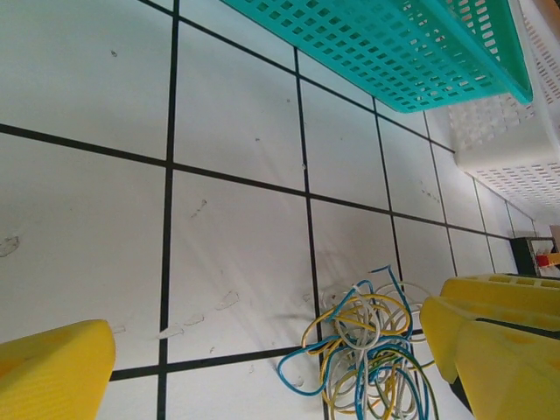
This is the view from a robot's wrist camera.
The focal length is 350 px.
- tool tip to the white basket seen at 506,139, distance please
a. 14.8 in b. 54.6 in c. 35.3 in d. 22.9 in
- a. 14.8 in
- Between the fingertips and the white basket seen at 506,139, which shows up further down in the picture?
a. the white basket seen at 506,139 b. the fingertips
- b. the fingertips
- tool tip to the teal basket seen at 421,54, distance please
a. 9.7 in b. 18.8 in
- a. 9.7 in
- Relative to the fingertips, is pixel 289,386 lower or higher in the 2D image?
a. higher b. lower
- b. lower
